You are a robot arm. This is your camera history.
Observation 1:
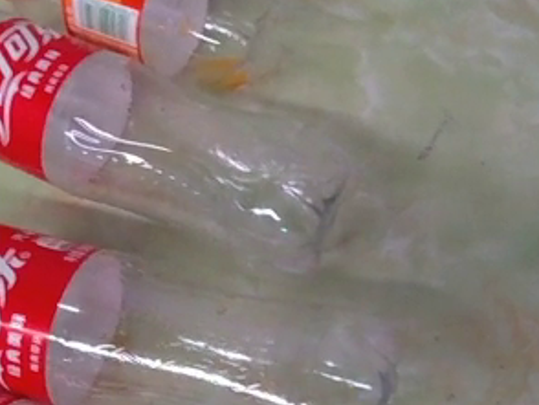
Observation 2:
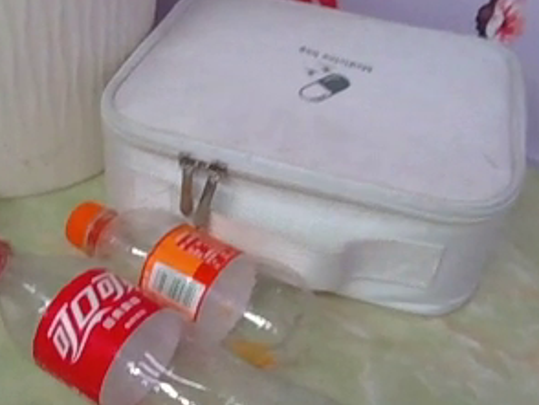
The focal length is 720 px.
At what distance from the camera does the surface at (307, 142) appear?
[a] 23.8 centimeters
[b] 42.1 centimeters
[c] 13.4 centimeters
b
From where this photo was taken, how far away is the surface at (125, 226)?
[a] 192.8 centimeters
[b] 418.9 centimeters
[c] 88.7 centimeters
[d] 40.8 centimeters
d
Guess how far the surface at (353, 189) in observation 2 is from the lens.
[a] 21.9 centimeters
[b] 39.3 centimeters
b
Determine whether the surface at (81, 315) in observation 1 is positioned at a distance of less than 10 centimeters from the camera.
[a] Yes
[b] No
b
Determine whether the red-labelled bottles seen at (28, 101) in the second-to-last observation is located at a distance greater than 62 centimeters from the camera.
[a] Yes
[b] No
b
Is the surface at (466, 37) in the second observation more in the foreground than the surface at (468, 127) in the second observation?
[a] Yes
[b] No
b
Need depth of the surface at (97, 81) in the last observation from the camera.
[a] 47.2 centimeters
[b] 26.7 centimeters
a
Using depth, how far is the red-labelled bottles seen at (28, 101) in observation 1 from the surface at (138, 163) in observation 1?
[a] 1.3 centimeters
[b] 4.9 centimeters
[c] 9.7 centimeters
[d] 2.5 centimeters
b
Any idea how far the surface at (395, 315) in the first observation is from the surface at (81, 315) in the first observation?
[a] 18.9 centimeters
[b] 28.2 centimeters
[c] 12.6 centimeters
c
